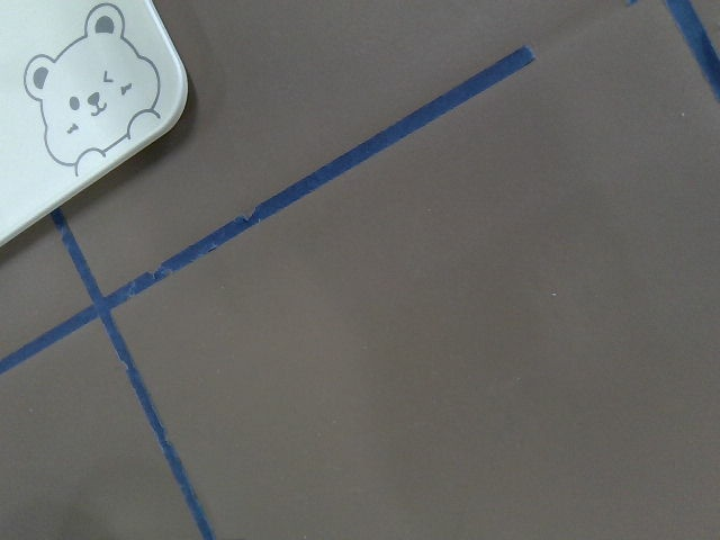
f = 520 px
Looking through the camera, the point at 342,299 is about 12.8 inches away.
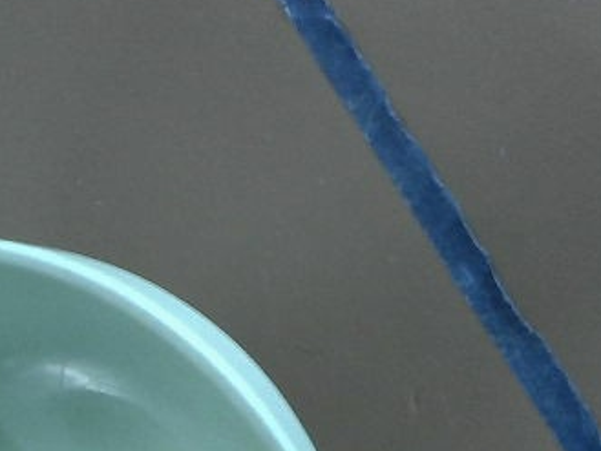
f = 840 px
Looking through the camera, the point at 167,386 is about 7.5 inches away.
